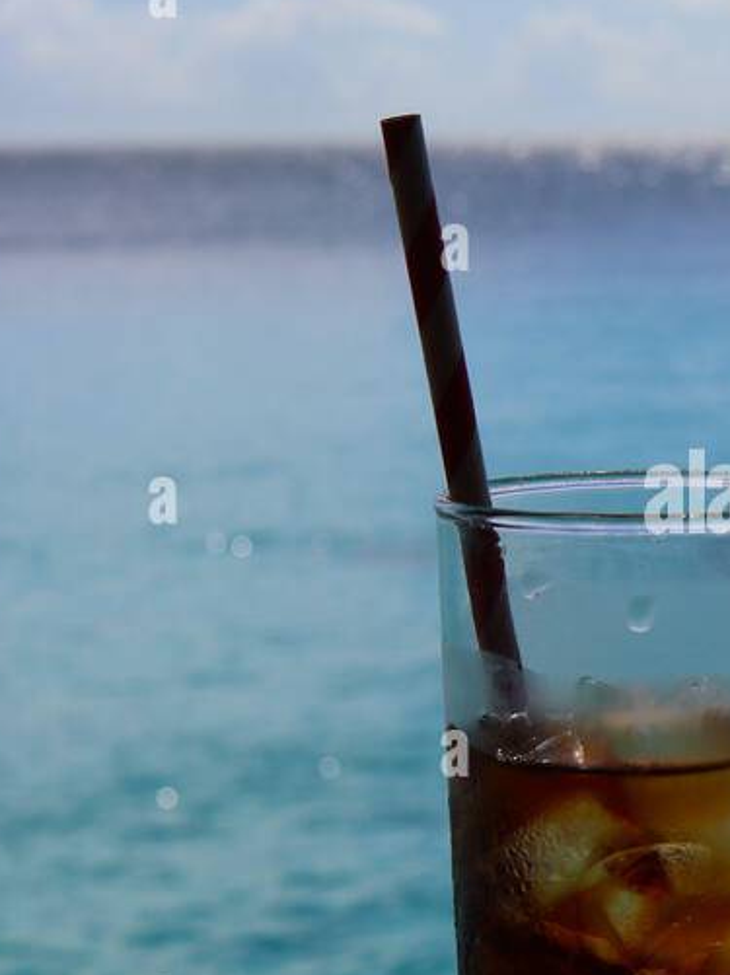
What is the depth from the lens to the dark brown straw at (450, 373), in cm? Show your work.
Edge pixels: (398, 114), (510, 707)
True span across the line of sight: about 9.2 cm
Span in pixels = sqrt((510 - 398)^2 + (707 - 114)^2) = 603 px
Focal length: about 2730 px
Distance from the camera = focal length * true span / span in pixels = 2730 * 9.2 / 603 = 41.7 cm
